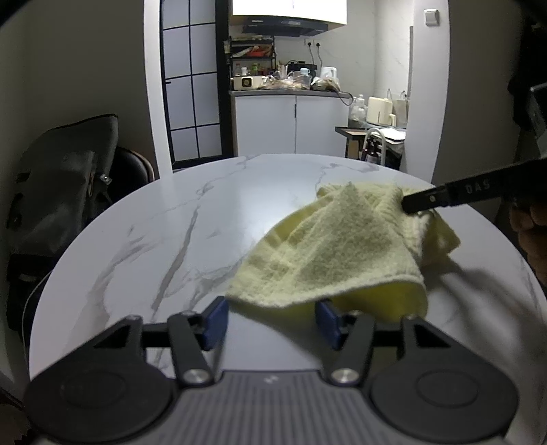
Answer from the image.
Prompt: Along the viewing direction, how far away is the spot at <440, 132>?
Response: 865 millimetres.

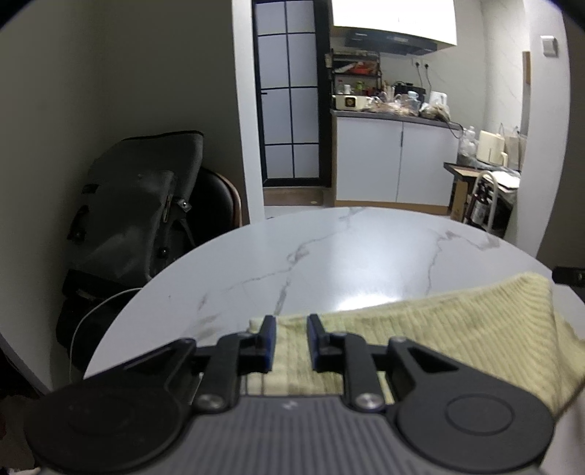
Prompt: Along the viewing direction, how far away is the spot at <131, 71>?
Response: 547 millimetres.

